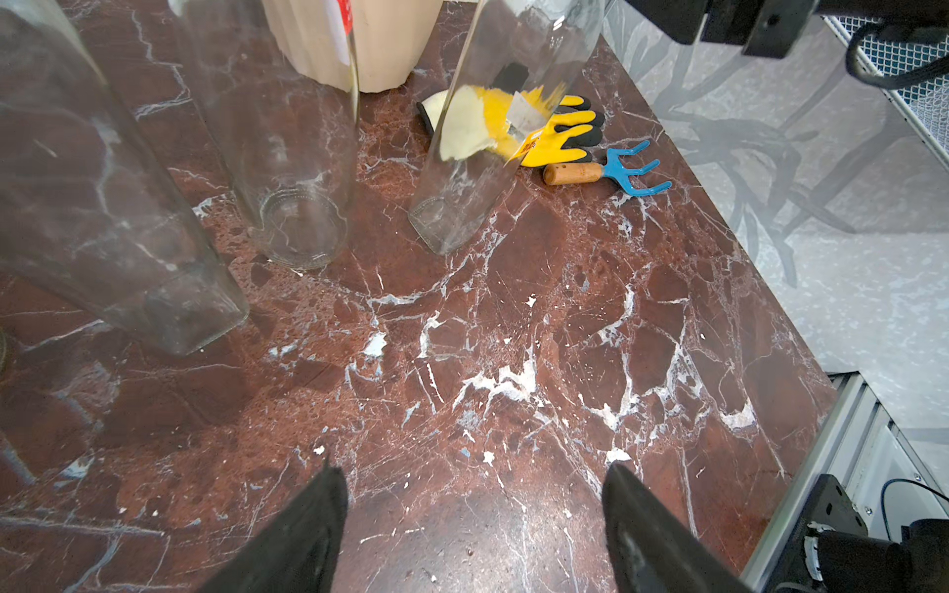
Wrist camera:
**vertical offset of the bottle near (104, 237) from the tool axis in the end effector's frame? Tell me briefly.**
Target offset 2.0 inches up.

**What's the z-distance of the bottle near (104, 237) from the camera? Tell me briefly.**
Its depth is about 4.6 inches.

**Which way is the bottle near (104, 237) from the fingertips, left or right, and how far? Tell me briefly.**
From here, 5.1 inches left.

